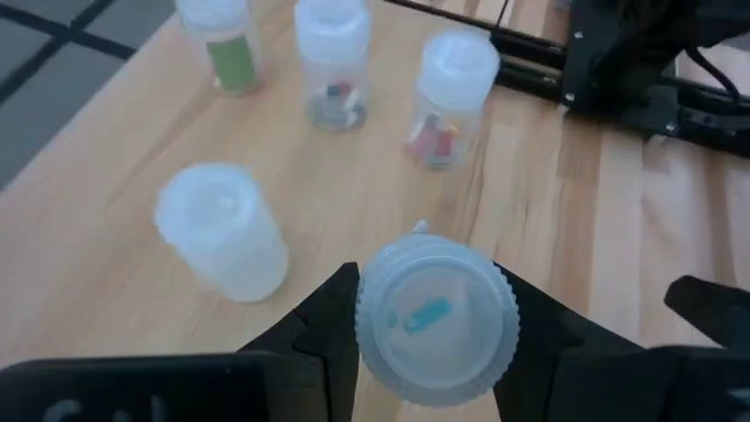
- If someone denied that the pale translucent ribbed-cap medicine bottle @ (217, 19) is nearer the camera than the small pale translucent bottle @ (215, 222), would they be wrong or right?
- right
- Suppose you trimmed away the left half of the picture. Would most of the pale translucent ribbed-cap medicine bottle @ (217, 19) remain?
- no
- If a radar at the camera scanned the scene, which of the small pale translucent bottle @ (215, 222) or the pale translucent ribbed-cap medicine bottle @ (217, 19) would give the shorter echo delay?
- the small pale translucent bottle
